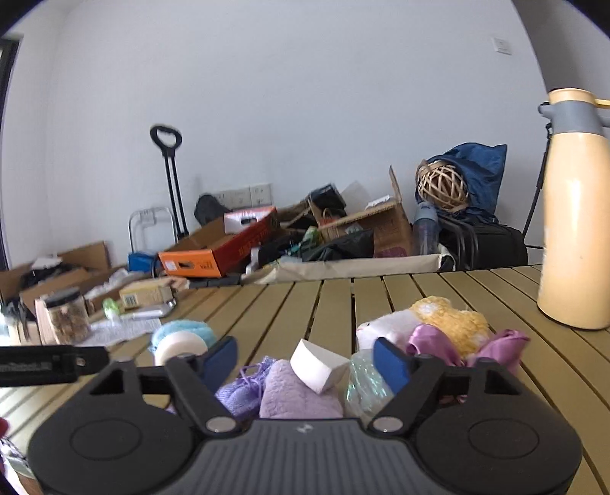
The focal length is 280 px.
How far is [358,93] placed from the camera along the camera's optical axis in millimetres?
964

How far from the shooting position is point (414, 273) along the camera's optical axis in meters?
0.554

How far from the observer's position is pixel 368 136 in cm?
100.6

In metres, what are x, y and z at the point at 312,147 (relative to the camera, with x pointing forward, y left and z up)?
(1.050, -0.021, 0.509)

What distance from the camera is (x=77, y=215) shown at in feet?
4.120

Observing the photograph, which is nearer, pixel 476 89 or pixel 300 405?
pixel 300 405

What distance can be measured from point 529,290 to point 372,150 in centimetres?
83.3

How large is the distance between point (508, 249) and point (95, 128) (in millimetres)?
1998

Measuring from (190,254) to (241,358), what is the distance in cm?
44.5

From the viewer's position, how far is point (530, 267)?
48.1cm

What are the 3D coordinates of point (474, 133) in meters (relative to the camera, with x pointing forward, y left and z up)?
(0.924, -0.700, 0.591)

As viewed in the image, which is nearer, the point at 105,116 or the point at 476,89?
the point at 476,89

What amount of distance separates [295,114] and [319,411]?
3.721 feet

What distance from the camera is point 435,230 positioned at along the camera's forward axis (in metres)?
0.672

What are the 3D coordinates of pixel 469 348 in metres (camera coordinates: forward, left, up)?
(0.219, -0.146, -0.066)

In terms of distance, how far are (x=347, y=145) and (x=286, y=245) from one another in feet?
1.851

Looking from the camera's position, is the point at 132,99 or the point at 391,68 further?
the point at 132,99

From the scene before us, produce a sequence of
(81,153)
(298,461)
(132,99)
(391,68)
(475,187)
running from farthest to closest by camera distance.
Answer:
(81,153)
(132,99)
(391,68)
(475,187)
(298,461)

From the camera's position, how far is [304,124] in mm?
1029

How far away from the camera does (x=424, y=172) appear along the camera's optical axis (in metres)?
0.926

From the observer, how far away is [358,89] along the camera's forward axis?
37.77 inches

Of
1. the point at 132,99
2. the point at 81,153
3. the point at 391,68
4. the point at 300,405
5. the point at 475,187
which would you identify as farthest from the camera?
the point at 81,153
